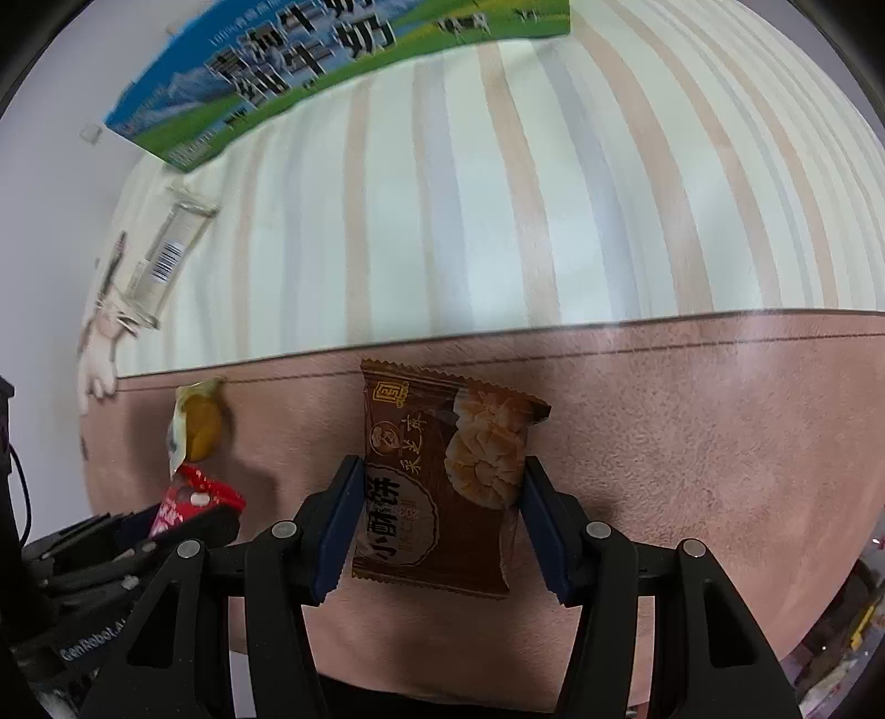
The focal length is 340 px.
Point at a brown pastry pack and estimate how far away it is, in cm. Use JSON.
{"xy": [443, 438], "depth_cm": 10.6}
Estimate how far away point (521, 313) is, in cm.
12.3
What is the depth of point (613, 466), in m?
0.115
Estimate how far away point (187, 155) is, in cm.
17.9
